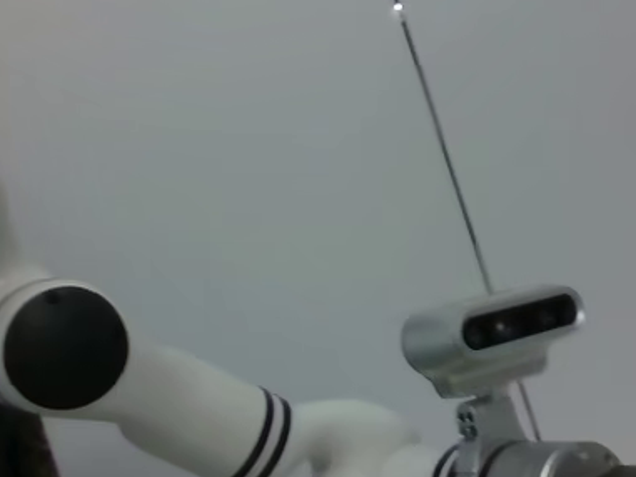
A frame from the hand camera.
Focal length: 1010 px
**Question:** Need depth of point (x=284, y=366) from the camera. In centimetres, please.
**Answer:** 84.9 cm

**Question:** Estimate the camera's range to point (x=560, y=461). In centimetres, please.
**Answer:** 46.4 cm

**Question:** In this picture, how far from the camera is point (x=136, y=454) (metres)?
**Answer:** 0.856 m

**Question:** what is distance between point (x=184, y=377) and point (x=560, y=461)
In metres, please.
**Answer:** 0.202 m

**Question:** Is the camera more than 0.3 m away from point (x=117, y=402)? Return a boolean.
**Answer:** True

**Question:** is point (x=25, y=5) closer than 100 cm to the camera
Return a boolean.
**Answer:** True

